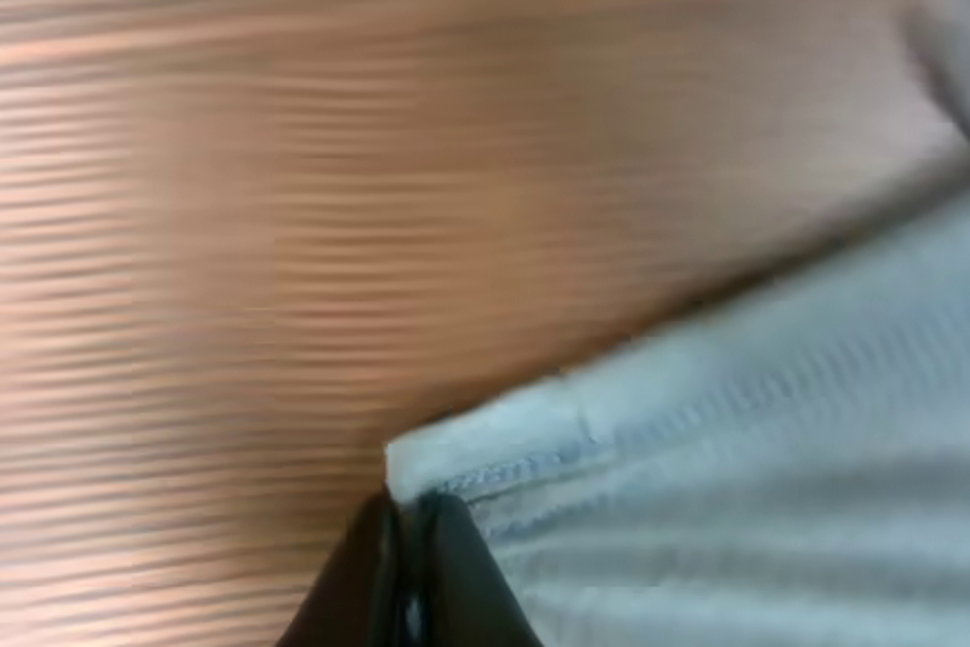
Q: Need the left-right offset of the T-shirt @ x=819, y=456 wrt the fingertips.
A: Should be 5.7 cm right.
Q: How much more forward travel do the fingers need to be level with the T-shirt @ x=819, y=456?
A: 0.8 cm along the approach axis.
